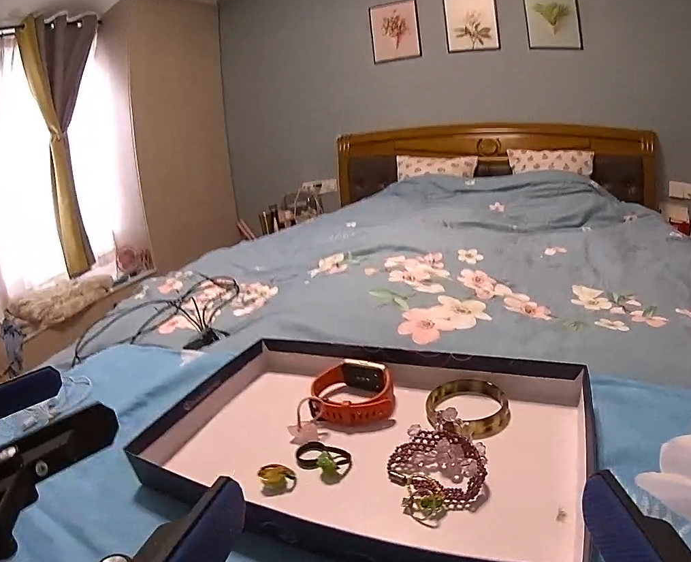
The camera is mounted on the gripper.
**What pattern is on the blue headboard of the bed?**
The headboard isn't blue; it is brown wood with dark panels.

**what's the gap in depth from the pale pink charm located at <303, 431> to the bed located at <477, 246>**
Approx. 0.72 m

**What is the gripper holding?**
Nothing

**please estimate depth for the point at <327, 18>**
Approx. 2.35 m

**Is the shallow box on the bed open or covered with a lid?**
The box is open, with its contents in plain view.

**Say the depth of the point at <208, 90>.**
Approx. 2.73 m

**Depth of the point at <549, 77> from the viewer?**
Approx. 1.89 m

